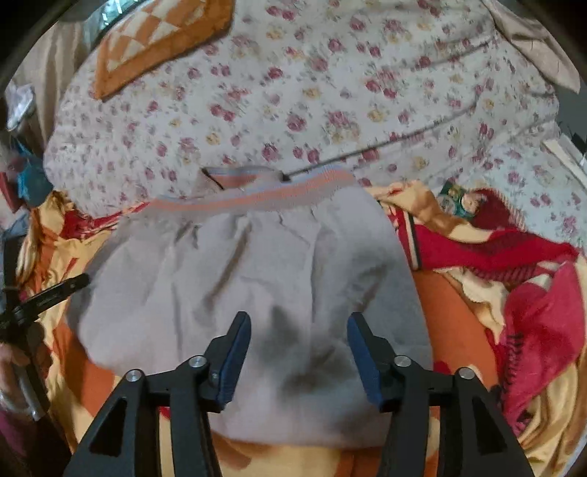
The surface at x=309, y=320 has a depth from the camera of 154 mm.
Looking through the camera, the surface at x=255, y=350 is about 145 mm away.
Of the surface at x=273, y=141 and the surface at x=422, y=205, the camera is closer to the surface at x=422, y=205.
